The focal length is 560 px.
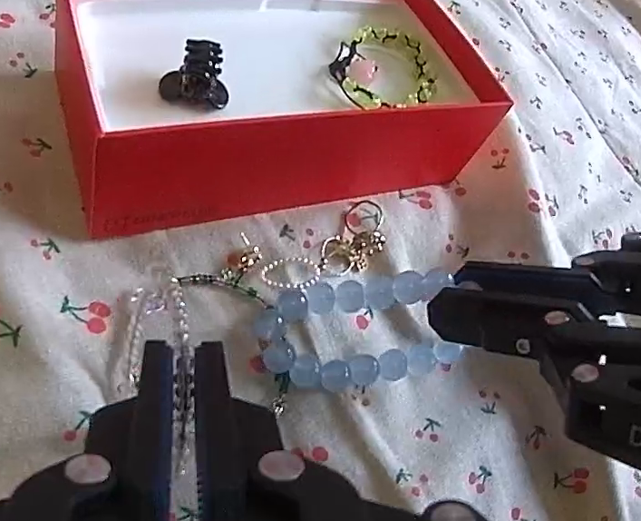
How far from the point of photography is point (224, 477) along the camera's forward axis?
0.077 m

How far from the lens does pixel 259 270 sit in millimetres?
210

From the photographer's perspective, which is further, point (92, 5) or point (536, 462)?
point (536, 462)

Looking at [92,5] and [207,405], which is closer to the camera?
[207,405]

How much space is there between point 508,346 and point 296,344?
0.078 m

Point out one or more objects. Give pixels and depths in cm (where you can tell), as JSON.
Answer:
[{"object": "green bead bracelet", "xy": [390, 73]}, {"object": "blue bead bracelet", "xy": [348, 329]}, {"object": "red box", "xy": [295, 170], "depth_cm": 20.5}]

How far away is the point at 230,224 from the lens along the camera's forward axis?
215 mm

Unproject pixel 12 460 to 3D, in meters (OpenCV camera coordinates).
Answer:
(-0.088, 0.062, 0.141)

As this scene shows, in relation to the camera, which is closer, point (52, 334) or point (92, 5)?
point (52, 334)

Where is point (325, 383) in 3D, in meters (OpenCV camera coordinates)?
(0.003, 0.045, 0.202)

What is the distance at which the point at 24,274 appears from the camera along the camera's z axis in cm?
16.8

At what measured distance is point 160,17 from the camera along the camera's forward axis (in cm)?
20.7

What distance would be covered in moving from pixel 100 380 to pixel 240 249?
74 millimetres

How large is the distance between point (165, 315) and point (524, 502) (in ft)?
0.541

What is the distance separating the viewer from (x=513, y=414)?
0.748 feet

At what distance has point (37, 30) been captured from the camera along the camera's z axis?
224mm

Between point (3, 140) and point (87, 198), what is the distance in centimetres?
4.9

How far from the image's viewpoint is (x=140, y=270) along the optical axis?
0.193 metres
